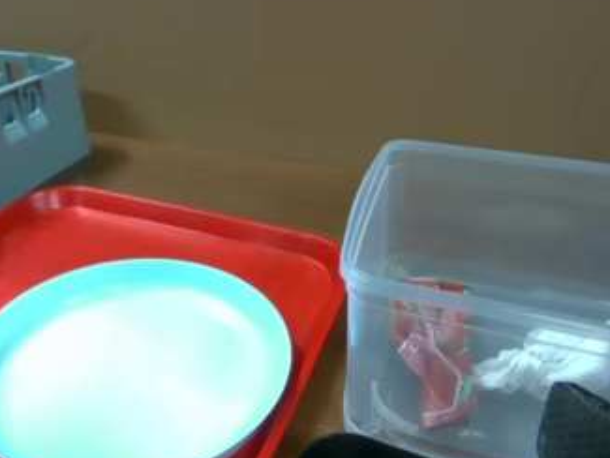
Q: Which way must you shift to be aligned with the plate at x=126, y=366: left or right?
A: left
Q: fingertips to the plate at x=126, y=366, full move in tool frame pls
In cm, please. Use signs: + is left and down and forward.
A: (7, 18, 21)
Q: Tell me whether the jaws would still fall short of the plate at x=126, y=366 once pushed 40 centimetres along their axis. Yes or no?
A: no
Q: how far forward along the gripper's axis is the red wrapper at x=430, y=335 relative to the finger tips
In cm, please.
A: 15
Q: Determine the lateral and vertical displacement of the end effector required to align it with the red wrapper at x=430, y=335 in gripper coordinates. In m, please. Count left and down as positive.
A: (-0.08, 0.10)
